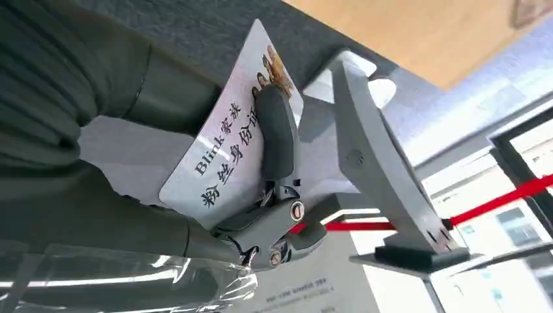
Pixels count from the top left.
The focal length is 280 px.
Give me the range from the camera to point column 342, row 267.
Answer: Along the camera's viewing axis, point column 342, row 267 is 2.84 meters out.
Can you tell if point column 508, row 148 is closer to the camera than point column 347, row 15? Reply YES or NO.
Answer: NO.
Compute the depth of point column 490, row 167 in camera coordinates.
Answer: Point column 490, row 167 appears at a camera distance of 2.96 meters.
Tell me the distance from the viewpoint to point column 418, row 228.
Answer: Point column 418, row 228 appears at a camera distance of 1.00 meters.
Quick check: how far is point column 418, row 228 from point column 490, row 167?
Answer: Point column 490, row 167 lies at a distance from point column 418, row 228 of about 2.64 meters.
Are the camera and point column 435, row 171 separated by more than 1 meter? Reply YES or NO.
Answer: YES.
